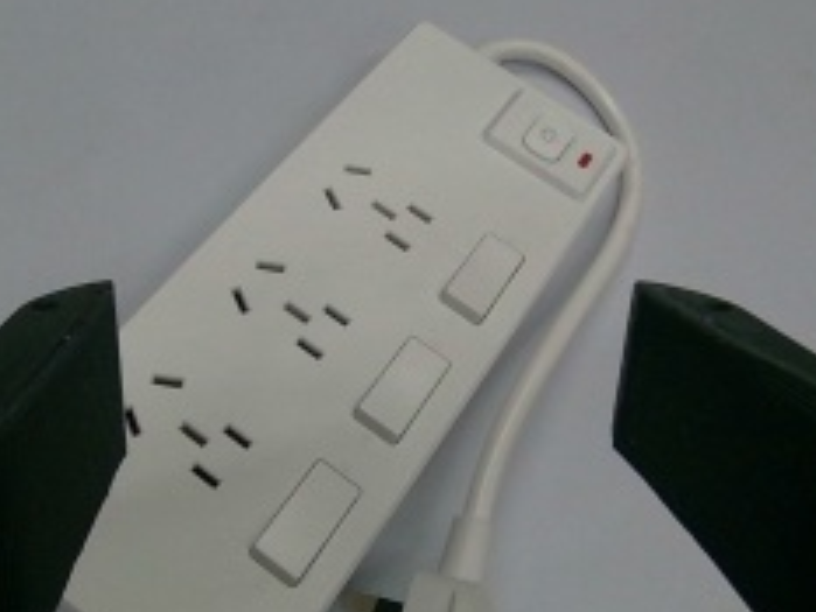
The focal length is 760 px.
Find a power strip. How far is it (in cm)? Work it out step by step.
Position in the image: (313, 344)
Opposite edges: (185, 266), (437, 450)
Span in pixels = sqrt((437 - 185)**2 + (450 - 266)**2) = 312 px
Real span ~ 8.4 cm
Distance from the camera = focal length * real span / span in pixels = 760 * 8.4 / 312 = 20.5 cm
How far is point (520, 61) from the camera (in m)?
0.289
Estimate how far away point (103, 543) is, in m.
0.177
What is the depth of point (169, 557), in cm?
17.8
